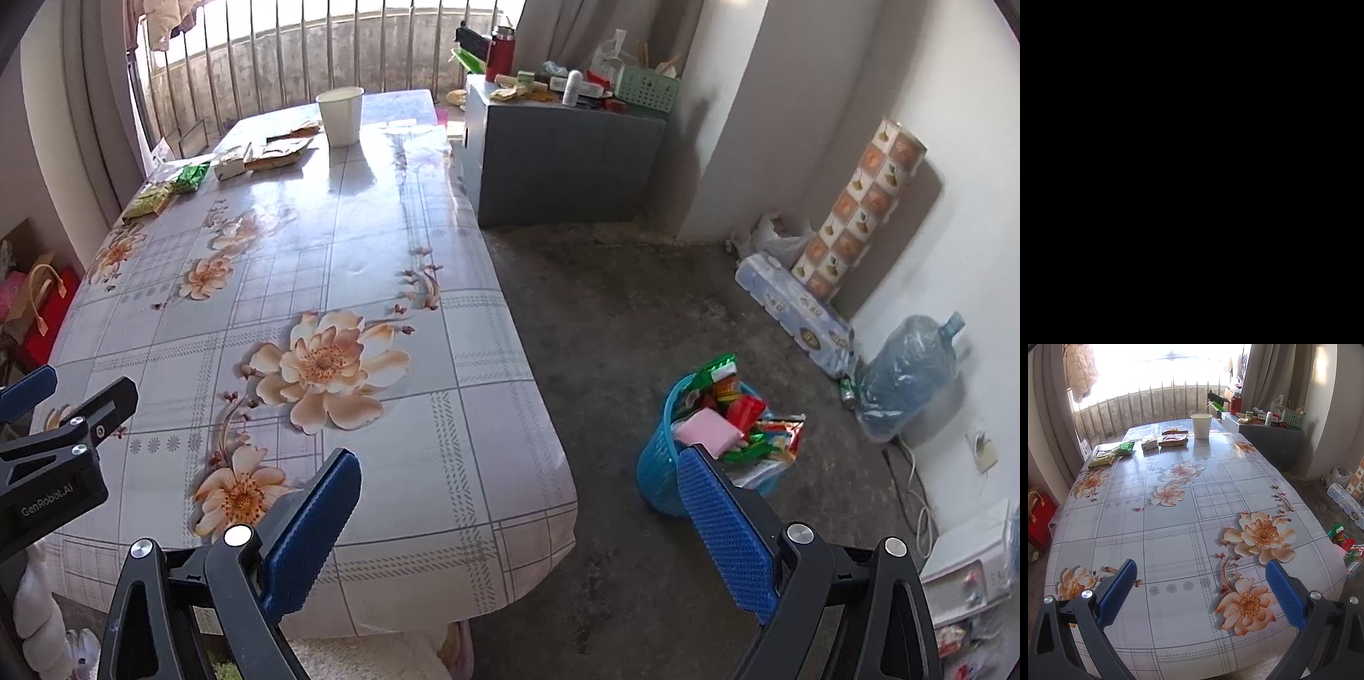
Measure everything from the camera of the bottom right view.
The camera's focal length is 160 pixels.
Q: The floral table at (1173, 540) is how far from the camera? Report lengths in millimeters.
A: 260 millimeters
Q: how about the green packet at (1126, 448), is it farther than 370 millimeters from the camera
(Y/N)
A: Y
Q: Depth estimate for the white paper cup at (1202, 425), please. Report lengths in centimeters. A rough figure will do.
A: 49 centimeters
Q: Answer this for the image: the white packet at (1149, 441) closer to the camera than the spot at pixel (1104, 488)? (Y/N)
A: N
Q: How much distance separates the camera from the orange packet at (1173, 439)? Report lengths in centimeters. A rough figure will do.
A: 49 centimeters
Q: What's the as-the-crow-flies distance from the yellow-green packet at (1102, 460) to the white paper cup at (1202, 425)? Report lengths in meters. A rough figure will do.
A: 0.35 meters
